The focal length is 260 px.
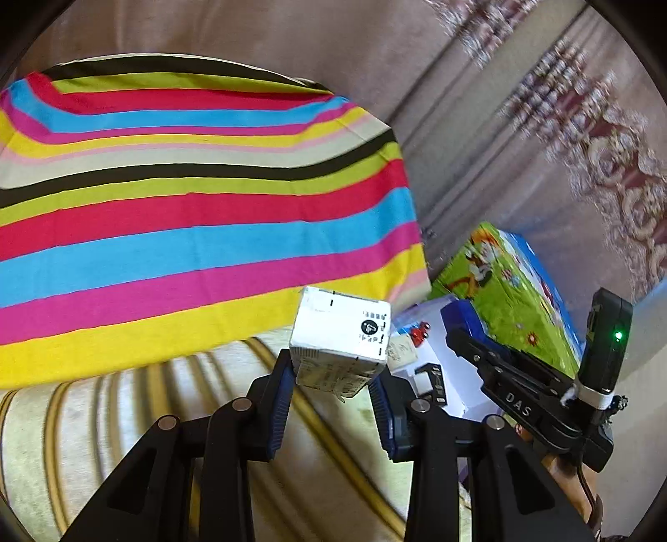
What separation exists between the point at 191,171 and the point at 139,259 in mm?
185

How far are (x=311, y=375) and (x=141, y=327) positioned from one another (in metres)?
0.174

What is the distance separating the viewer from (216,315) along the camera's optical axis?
0.225 m

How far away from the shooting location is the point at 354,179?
0.448 metres

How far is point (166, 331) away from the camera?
0.191m

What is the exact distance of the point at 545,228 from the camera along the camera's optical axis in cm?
86.4

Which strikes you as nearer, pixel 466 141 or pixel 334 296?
pixel 334 296

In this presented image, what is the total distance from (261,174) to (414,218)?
0.909 ft

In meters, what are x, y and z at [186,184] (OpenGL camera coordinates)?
(-0.200, 0.147, -0.301)

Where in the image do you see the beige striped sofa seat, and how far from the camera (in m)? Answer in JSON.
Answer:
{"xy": [125, 417], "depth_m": 0.101}

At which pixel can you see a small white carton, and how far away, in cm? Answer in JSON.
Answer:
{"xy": [340, 337], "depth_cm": 8.1}

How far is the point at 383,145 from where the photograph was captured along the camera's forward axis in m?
0.452

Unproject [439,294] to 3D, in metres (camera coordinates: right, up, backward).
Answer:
(0.349, -0.019, -0.765)

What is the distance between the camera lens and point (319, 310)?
0.086 m

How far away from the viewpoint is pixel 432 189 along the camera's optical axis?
99.3 centimetres

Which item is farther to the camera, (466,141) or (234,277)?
(466,141)

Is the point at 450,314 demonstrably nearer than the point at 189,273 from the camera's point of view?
Yes

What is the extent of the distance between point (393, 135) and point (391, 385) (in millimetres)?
524

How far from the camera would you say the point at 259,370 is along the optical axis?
16.6 centimetres
